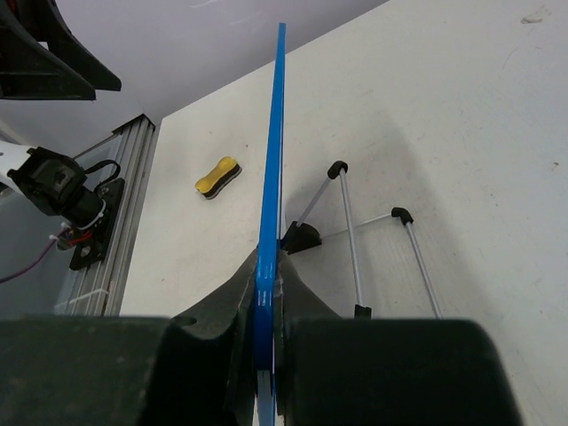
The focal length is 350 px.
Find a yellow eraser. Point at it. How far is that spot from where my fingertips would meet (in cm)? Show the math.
Where the fingertips would meet: at (269, 256), depth ≈ 14.9 cm
Yellow eraser: at (227, 169), depth ≈ 52.8 cm
Forward = object depth - fingertip depth = 52.8 - 14.9 = 37.9 cm
Right of the fingertips ≈ -8.0 cm
Down from the fingertips ≈ -9.1 cm
Distance = √(forward² + right² + down²) = √(37.9² + (-8.0)² + (-9.1)²) = 39.8 cm
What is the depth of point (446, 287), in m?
0.306
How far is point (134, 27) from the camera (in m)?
0.692
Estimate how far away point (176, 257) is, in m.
0.484
